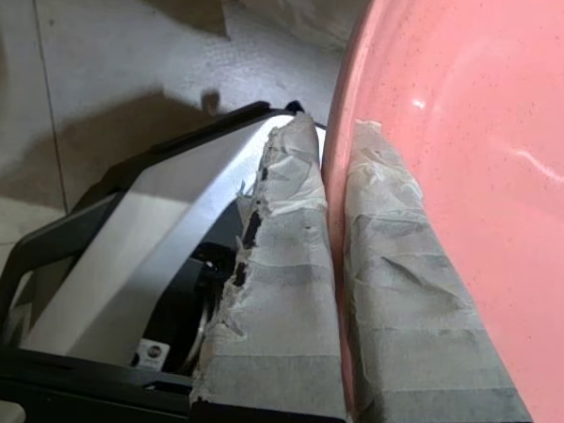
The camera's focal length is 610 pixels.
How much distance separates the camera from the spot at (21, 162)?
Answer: Roughly 76.0 centimeters.
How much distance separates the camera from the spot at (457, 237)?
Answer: Roughly 16.5 centimeters.
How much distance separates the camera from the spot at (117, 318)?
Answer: Roughly 59.0 centimeters.
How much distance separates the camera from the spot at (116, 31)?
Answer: Roughly 76.4 centimeters.
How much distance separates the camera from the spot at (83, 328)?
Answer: Roughly 58.3 centimeters.
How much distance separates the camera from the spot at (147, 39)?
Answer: Roughly 78.1 centimeters.
